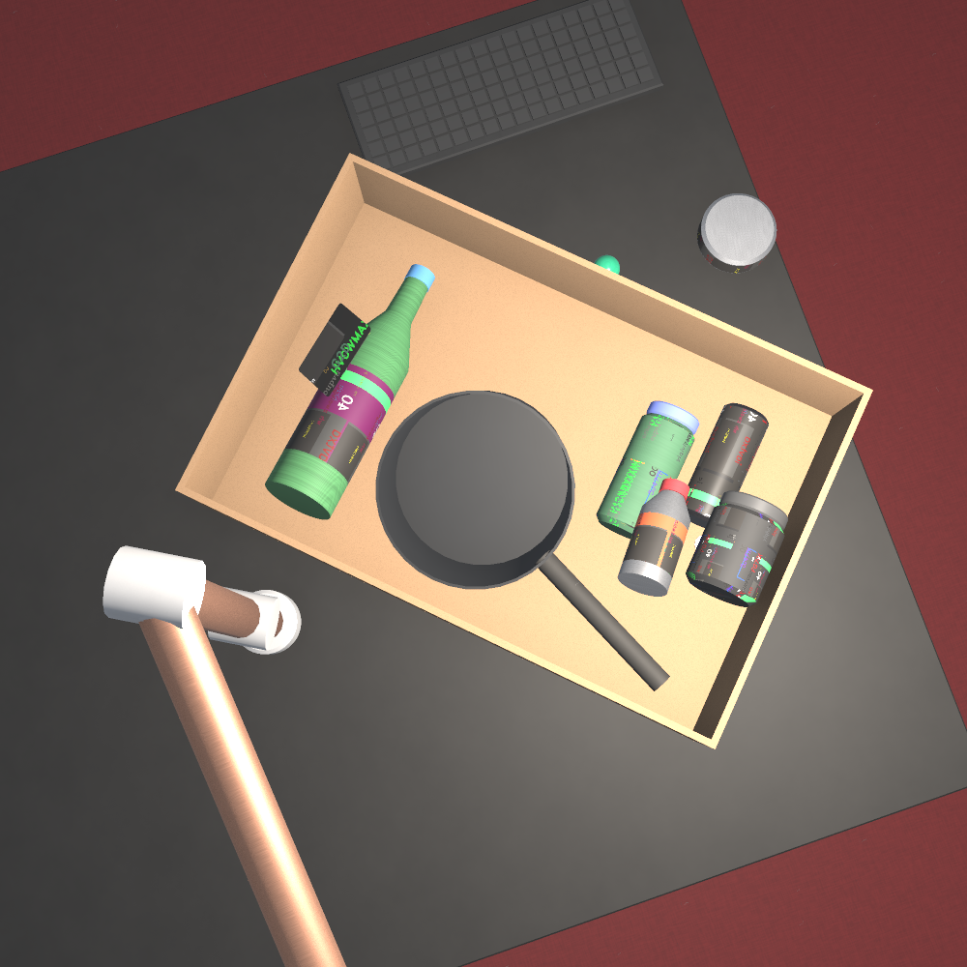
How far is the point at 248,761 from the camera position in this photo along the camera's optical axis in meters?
0.86

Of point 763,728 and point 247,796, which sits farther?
point 763,728

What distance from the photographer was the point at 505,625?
1314mm

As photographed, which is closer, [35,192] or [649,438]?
[649,438]

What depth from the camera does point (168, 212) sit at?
138.9 cm

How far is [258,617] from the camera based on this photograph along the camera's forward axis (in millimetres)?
1150

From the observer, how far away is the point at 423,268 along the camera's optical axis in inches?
52.41

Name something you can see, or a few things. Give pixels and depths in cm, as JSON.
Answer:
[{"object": "bottle", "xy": [657, 541], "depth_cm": 121.2}]

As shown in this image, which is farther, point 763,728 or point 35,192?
point 35,192

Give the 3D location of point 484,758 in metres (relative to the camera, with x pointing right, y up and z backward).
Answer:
(0.002, -0.298, -1.297)

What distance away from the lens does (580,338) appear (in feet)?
4.46

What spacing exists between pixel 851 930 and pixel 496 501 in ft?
3.96

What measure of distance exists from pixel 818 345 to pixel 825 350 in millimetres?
15

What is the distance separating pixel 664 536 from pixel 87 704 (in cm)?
65.0

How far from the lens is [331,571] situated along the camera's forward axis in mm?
1327

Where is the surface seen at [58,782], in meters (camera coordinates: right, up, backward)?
(-0.459, -0.324, -1.296)

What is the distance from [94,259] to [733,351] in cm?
73.2

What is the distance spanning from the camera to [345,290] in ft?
4.50
